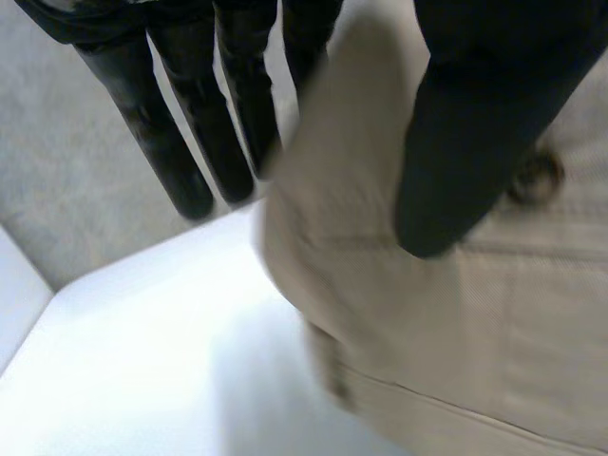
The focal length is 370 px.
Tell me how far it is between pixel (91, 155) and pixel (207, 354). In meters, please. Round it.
0.42 m.
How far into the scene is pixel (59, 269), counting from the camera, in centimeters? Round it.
64 cm.
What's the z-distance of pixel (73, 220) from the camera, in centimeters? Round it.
62 cm.
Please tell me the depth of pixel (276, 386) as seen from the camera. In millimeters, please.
286 mm.
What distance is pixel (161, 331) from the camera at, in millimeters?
402 mm.
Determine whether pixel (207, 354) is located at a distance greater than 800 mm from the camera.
No.
